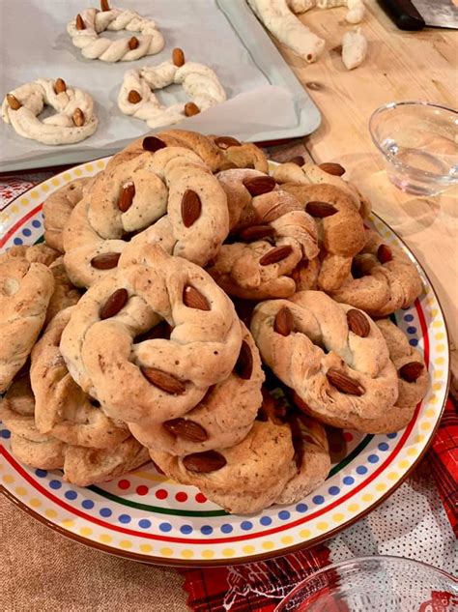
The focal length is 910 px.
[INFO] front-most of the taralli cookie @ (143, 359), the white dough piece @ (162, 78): the taralli cookie
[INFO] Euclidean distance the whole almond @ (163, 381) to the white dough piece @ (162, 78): 45 centimeters
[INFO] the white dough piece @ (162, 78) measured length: 9 centimeters
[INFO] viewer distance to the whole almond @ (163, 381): 41 centimeters
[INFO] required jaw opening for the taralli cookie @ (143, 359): 8 centimeters
